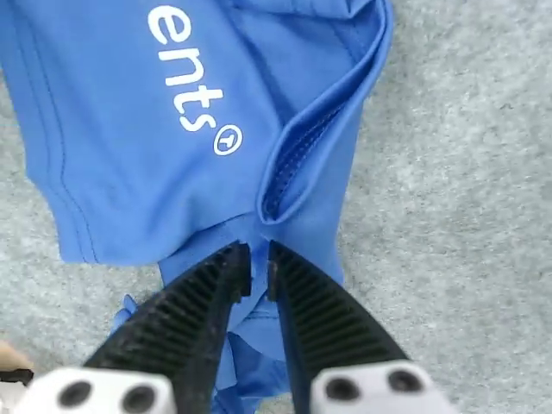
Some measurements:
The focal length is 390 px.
Which is closer to where the photo was taken from, the spot at column 387, row 123 or the spot at column 220, row 43?
Answer:
the spot at column 220, row 43
Distance of the spot at column 401, row 58 from the lens?
Answer:
149 mm
Is the spot at column 36, row 78 nearer than 110 mm to the camera or not? Yes or no?
Answer:
no
